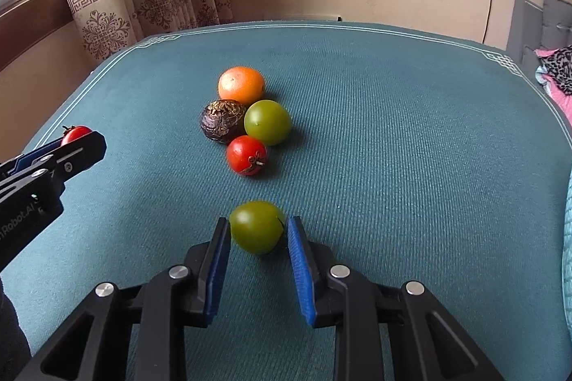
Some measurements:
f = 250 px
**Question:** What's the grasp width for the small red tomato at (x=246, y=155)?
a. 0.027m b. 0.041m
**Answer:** a

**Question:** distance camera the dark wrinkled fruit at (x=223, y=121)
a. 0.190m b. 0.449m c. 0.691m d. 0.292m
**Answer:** a

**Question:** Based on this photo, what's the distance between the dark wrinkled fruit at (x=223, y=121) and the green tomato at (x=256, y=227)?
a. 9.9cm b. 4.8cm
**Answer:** a

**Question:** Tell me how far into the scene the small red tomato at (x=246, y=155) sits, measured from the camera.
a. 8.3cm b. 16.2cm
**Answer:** b

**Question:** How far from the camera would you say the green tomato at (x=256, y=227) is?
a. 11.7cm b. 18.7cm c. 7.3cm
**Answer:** a

